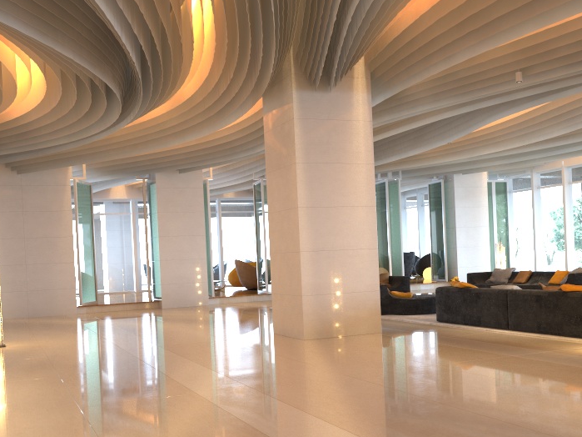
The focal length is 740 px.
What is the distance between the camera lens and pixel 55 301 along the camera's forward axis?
18562 millimetres

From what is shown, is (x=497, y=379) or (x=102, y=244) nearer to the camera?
(x=497, y=379)

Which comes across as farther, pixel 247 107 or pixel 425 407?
pixel 247 107

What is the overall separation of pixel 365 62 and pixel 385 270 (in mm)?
12402

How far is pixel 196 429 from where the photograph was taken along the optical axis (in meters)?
5.14

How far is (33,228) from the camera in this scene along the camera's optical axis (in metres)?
18.5

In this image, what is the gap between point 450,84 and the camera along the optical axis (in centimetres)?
1150

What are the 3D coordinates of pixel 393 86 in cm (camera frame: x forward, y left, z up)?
(1099, -151, 194)

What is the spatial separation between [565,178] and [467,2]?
14875mm

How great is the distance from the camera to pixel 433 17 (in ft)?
28.7

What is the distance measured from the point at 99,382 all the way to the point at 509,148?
1262 centimetres

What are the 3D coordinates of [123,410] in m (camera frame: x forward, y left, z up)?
(5.94, 1.35, -1.55)

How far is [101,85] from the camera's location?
10.4 metres

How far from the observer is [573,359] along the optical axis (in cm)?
736

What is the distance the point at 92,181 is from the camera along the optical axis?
2074 cm

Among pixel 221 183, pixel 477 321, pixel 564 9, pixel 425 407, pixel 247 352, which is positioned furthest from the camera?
pixel 221 183

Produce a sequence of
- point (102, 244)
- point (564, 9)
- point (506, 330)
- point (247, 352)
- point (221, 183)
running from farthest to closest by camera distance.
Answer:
point (102, 244) > point (221, 183) > point (506, 330) > point (247, 352) > point (564, 9)

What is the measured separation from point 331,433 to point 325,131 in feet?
21.2

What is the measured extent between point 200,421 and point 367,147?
635 centimetres

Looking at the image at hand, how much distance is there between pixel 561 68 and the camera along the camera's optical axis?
33.3 feet

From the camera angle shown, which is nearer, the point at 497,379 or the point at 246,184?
the point at 497,379

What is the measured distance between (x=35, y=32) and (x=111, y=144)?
843 centimetres

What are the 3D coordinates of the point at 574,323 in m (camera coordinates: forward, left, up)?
(8.96, -3.51, -1.30)
